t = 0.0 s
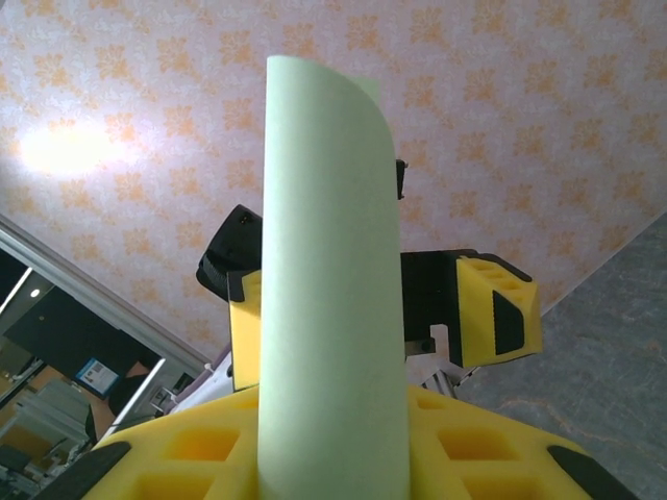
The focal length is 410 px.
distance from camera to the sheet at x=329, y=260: 67 mm.
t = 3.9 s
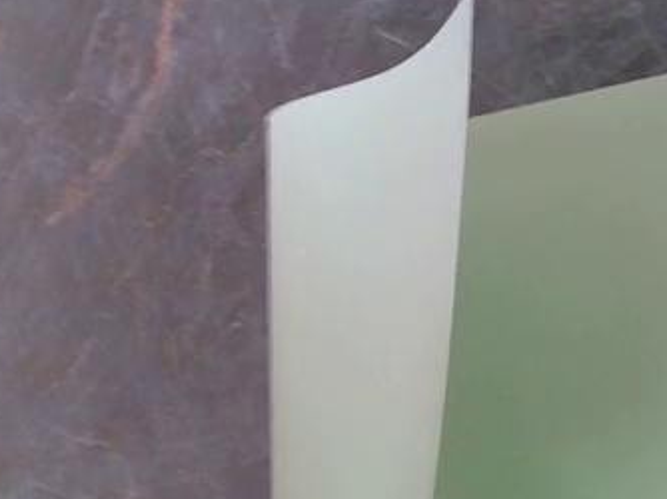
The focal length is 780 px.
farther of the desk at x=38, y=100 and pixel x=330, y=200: The desk at x=38, y=100.
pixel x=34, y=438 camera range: 318 mm.
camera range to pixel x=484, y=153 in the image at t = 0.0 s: 665 mm.
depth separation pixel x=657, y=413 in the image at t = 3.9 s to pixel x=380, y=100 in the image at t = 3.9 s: 47 mm.
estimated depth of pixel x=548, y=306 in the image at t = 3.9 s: 132 mm.
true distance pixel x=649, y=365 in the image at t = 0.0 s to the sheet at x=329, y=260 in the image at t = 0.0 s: 599 mm.
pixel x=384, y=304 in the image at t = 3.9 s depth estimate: 164 mm.
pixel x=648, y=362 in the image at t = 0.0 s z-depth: 503 mm.
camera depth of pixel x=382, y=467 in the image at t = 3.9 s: 166 mm.
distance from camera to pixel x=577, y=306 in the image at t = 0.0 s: 648 mm.
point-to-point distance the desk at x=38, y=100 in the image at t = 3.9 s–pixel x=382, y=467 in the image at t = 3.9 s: 199 mm.
